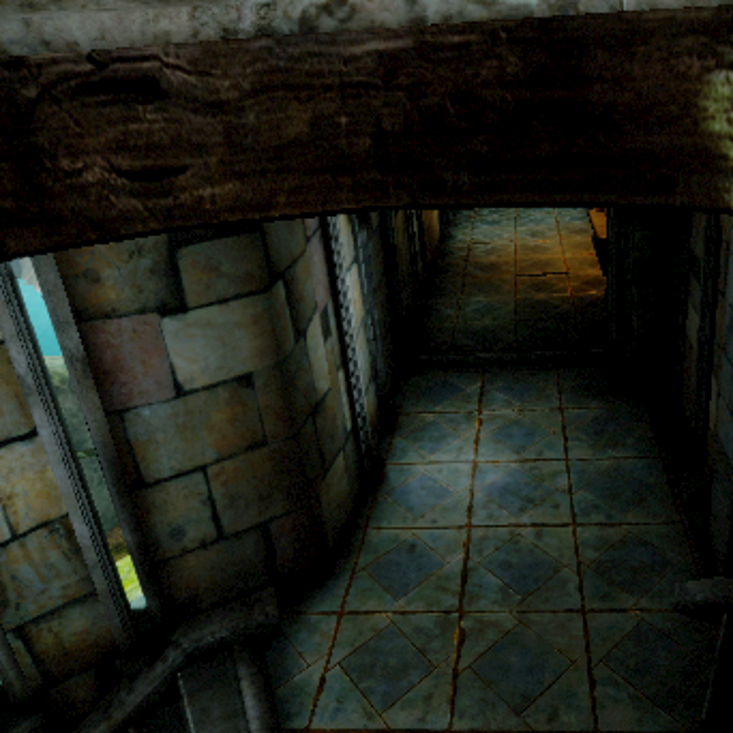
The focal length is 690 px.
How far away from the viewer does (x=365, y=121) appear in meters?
1.56

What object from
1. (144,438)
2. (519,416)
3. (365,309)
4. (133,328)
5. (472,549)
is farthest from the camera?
(519,416)

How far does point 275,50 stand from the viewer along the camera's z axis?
1499 mm

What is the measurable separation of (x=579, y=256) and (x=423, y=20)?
1139cm

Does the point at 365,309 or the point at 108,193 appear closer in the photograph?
the point at 108,193

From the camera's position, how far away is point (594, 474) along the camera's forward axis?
6.58 metres

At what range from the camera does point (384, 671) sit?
518cm

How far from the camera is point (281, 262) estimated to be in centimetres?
496

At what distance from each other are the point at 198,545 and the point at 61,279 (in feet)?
7.19

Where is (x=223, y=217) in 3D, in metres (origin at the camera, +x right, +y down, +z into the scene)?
(-0.33, -0.36, 1.68)

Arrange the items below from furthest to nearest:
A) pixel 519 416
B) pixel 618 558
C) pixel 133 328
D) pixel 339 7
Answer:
pixel 519 416
pixel 618 558
pixel 133 328
pixel 339 7

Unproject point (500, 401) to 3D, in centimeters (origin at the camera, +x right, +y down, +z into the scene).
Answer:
(161, 39, 799)

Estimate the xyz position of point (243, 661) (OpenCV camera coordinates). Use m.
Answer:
(-0.82, 2.07, 5.42)

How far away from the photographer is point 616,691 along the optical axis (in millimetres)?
4664

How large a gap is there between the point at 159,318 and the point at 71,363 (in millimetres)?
554

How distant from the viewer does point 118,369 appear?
4.69m

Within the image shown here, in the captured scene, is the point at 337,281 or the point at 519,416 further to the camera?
the point at 519,416

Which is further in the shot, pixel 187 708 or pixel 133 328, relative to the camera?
pixel 187 708

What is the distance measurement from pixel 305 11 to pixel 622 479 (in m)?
5.97

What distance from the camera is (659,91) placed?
1.29 meters

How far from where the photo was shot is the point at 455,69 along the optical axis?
144 cm

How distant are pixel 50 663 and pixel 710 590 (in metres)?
4.66

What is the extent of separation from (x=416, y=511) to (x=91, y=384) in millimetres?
3181
